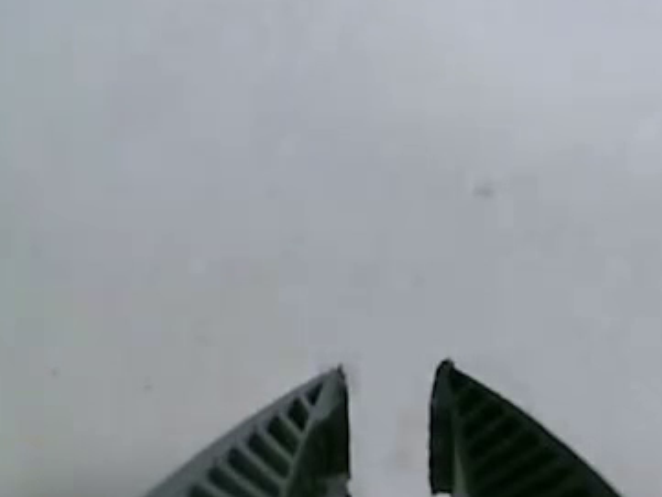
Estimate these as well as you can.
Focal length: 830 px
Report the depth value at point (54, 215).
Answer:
I'd say 7.3 in.
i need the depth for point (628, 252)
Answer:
It's roughly 7.7 in from the lens.
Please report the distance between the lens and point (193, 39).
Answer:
Close to 8.2 in.
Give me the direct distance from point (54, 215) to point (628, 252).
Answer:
roughly 5.2 in
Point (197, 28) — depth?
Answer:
It's roughly 8.3 in from the lens.
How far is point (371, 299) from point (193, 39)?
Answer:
They're about 3.2 in apart.
